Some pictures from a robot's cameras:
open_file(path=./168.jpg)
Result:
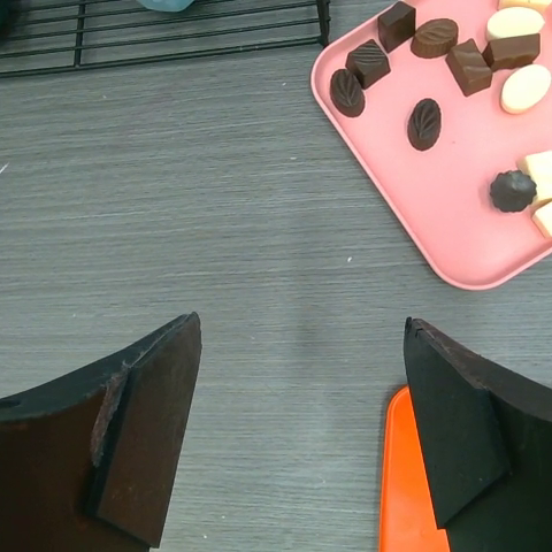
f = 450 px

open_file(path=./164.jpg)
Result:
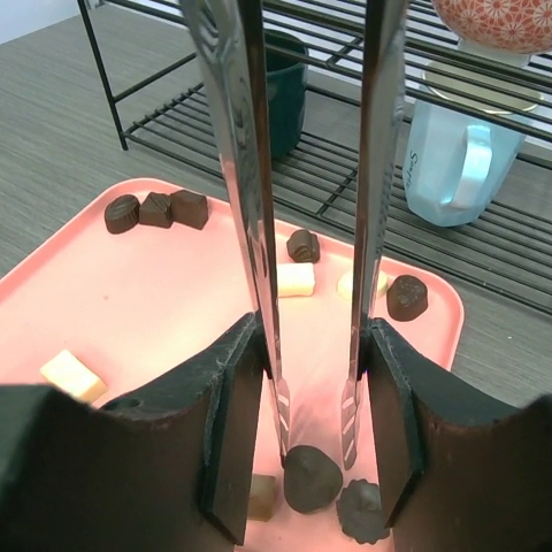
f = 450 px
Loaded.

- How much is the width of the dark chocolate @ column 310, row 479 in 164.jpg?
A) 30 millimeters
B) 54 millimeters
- A
